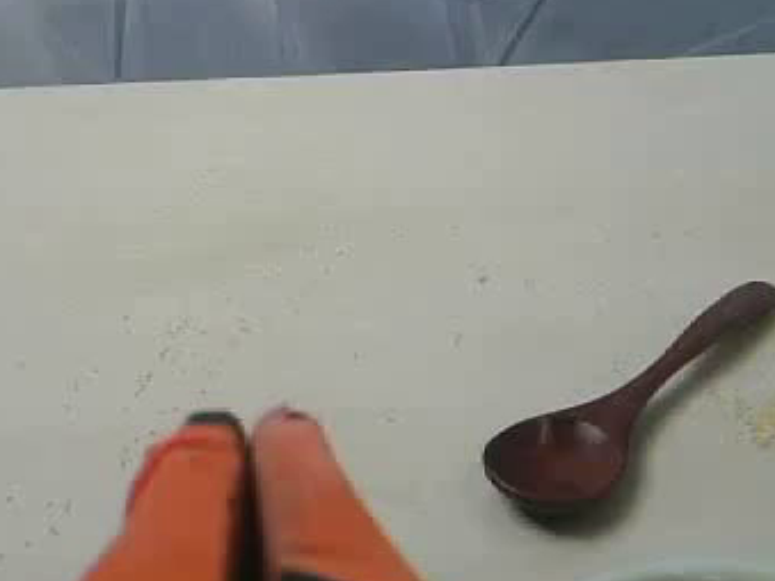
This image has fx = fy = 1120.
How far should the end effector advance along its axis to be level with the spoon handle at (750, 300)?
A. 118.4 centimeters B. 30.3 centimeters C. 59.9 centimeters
B
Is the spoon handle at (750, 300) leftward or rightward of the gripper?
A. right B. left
A
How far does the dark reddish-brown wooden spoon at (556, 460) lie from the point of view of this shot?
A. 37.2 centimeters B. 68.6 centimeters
A
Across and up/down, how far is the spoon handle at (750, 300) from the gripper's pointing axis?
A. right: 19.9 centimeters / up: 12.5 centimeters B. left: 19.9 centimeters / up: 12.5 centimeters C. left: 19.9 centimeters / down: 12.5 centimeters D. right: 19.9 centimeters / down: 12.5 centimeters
D
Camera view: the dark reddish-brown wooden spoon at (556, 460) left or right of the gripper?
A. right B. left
A
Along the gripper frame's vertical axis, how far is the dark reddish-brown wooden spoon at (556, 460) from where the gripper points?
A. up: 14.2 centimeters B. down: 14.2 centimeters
B
